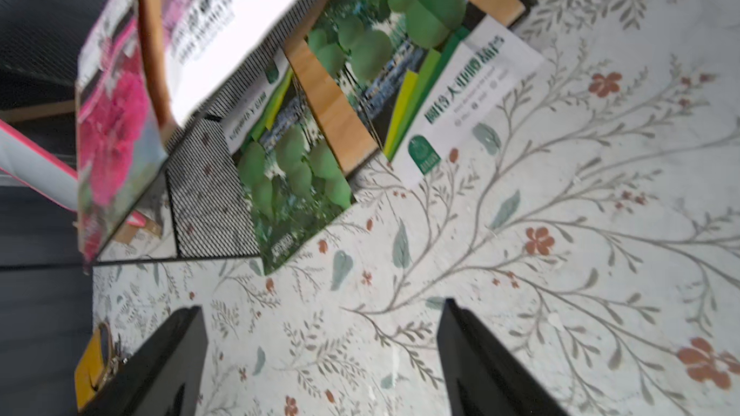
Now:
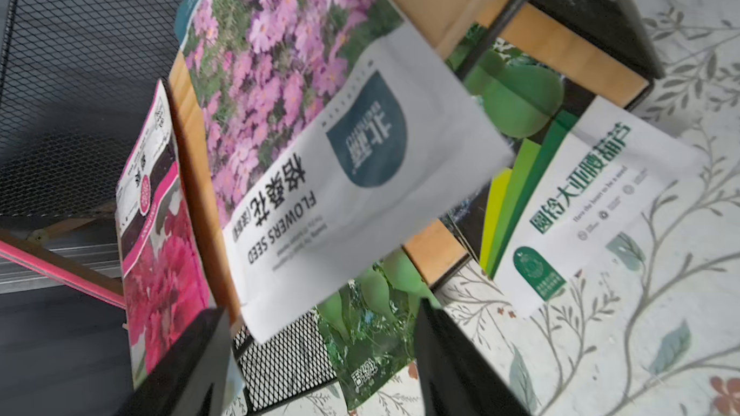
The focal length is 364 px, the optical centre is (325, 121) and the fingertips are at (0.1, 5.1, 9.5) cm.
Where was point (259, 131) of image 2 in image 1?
out of view
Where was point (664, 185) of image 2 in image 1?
[517, 82]
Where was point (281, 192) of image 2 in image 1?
[209, 1]
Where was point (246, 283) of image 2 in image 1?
[177, 83]
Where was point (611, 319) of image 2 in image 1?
[471, 193]
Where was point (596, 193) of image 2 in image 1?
[472, 89]
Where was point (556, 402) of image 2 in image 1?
[423, 258]
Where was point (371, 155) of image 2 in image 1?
out of view
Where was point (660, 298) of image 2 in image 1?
[505, 174]
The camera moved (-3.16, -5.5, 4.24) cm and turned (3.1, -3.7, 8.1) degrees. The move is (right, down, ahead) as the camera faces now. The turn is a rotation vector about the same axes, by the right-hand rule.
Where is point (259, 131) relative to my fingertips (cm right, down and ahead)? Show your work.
Same point in image 1: out of view, so can't triangulate
Estimated depth ≈ 14.1 cm
Right of the camera = (x - centre x) × depth / focal length = (259 - 325) × 14.1 / 364 = -2.6 cm
Down from the camera = (y - centre y) × depth / focal length = (131 - 121) × 14.1 / 364 = 0.4 cm
From the fingertips = (right, down, depth) - fingertips = (-2.6, 0.4, 14.1) - (0.1, 5.1, 9.5) = (-2.7, -4.7, 4.6) cm
Between the fingers? no
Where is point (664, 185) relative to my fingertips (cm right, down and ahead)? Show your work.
Same point in image 1: (517, 82)
Lens distortion: small
Without the rotation = (517, 82) rotated by (-3.1, 3.7, -8.1) degrees = (540, 72)
Parallax in x = 540 - 664 = -124 px
Pixels from centre = 540 - 325 = 215 px
Depth = (focal length × move right - pixels from centre × move ahead) / parallax = (364 × (-3.16) - 215 × 4.24) / (-124) = (-1150.24 - 911.6) / (-124) = -2061.84 / (-124) = 16.6 cm
Right of the camera ≈ 15.6 cm
Down from the camera ≈ 2.8 cm
From the fingertips = (right, down, depth) - fingertips = (15.6, 2.8, 16.6) - (0.1, 5.1, 9.5) = (15.5, -2.3, 7.1) cm
Between the fingers? no
